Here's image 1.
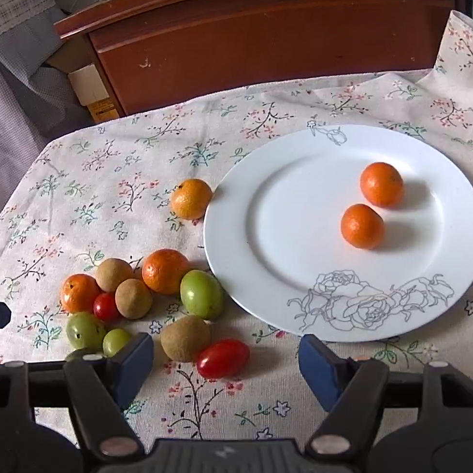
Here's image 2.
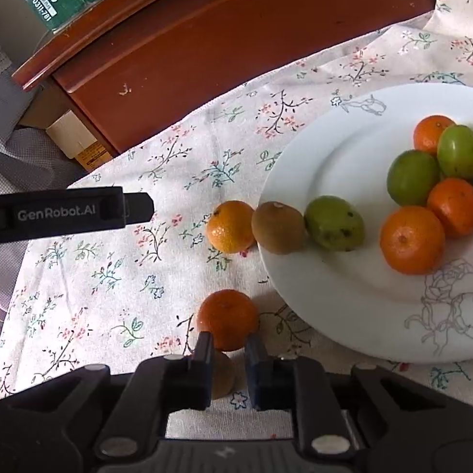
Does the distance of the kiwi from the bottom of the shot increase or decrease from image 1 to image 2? Increase
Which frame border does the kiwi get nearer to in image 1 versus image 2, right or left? Left
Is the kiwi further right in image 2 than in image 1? Yes
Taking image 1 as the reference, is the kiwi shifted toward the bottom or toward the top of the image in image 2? Toward the top
